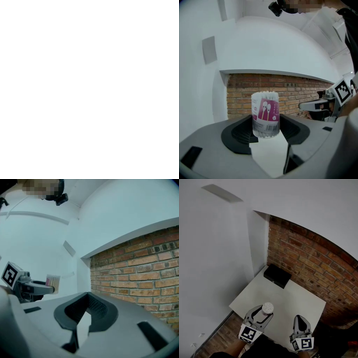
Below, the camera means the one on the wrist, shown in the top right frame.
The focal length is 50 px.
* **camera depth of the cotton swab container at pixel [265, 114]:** 2.8 inches.
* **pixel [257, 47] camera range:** 18.1 inches.
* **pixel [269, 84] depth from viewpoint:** 24.0 inches.
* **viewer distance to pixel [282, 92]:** 25.1 inches.
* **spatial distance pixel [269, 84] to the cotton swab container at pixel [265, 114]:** 21.5 inches.
